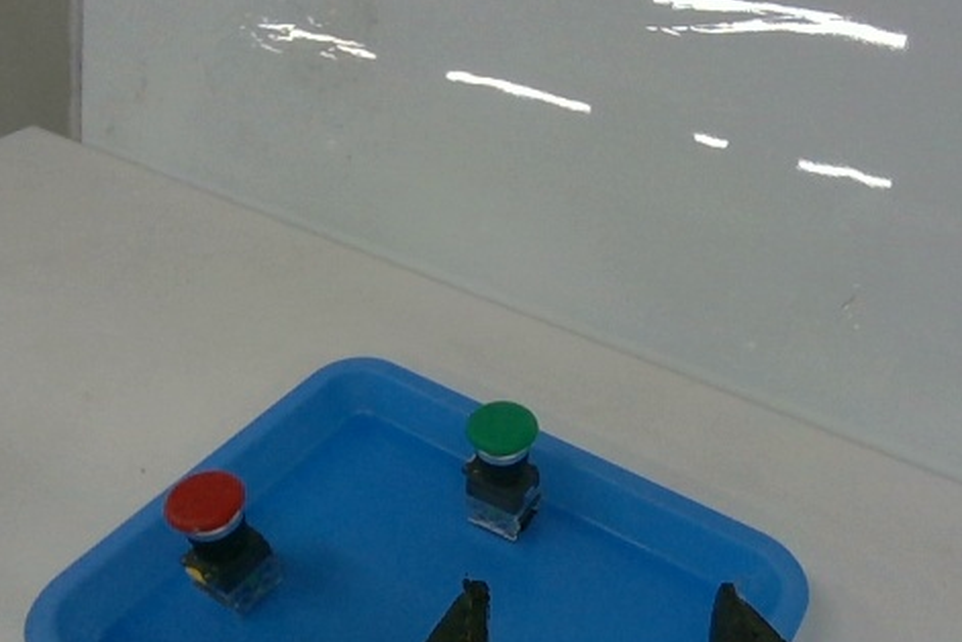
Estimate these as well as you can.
The width of the green button near (499, 428) is 1.5 inches.
To fit around the red button near (205, 503), the fingers should spread 1.5 inches.
The red button near (205, 503) appears at a camera distance of 15.2 inches.
